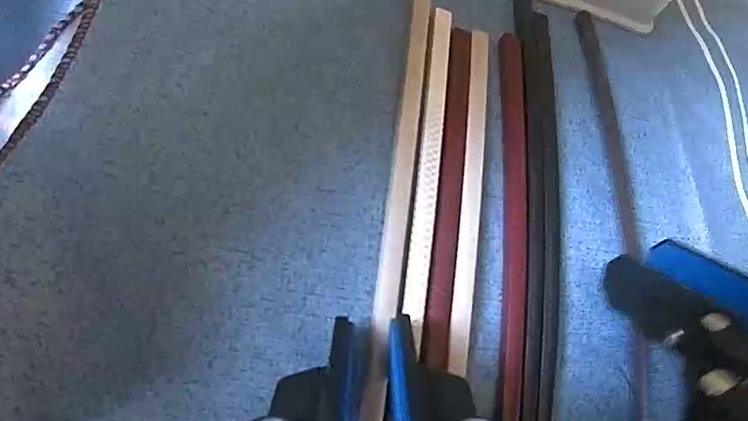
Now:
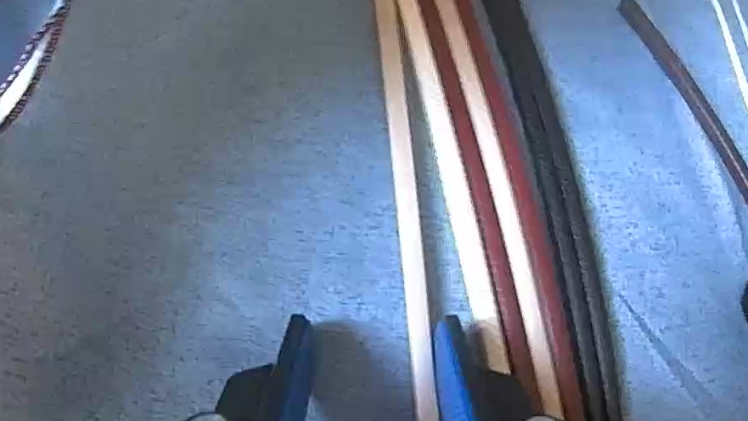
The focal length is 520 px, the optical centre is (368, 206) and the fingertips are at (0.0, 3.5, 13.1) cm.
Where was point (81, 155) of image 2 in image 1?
[108, 179]
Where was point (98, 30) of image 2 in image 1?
[129, 29]
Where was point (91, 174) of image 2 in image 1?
[117, 202]
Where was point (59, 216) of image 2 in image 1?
[82, 254]
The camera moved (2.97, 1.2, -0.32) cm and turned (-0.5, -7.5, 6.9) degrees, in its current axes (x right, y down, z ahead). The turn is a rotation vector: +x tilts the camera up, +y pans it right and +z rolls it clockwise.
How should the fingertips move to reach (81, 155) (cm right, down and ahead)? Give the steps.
In image 1: (108, 179)
Lens distortion: too large to triangulate
Estimated depth: about 12.3 cm
Right of the camera: about -7.7 cm
Down from the camera: about -1.4 cm
Offset = (right, down, depth) - fingertips = (-7.7, -1.4, 12.3) - (0.0, 3.5, 13.1) = (-7.7, -4.9, -0.8) cm
Between the fingers? no
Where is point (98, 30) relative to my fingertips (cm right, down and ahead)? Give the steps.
In image 1: (129, 29)
Lens distortion: too large to triangulate
Estimated depth: about 14.1 cm
Right of the camera: about -8.5 cm
Down from the camera: about -5.6 cm
Offset = (right, down, depth) - fingertips = (-8.5, -5.6, 14.1) - (0.0, 3.5, 13.1) = (-8.5, -9.1, 1.0) cm
Between the fingers? no
